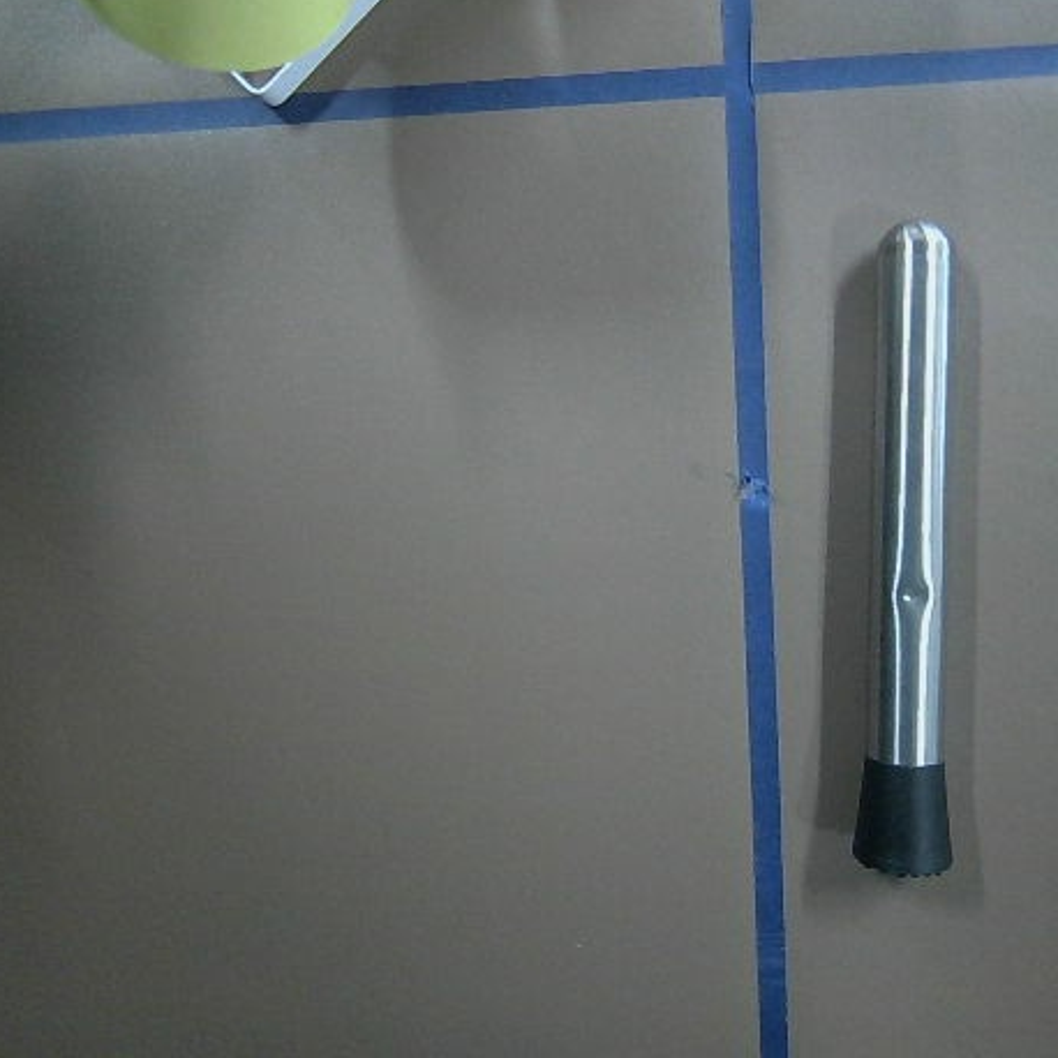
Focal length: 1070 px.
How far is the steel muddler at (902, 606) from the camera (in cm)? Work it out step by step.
Actual size ≈ 20.5 cm
Opposite edges: (902, 225), (902, 876)
Apparent size = 876 - 225 = 651 px
Distance = focal length · actual size / apparent size = 1070 · 20.5 / 651 = 33.7 cm
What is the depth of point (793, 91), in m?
0.349
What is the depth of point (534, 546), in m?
0.365
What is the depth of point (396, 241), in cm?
35.9
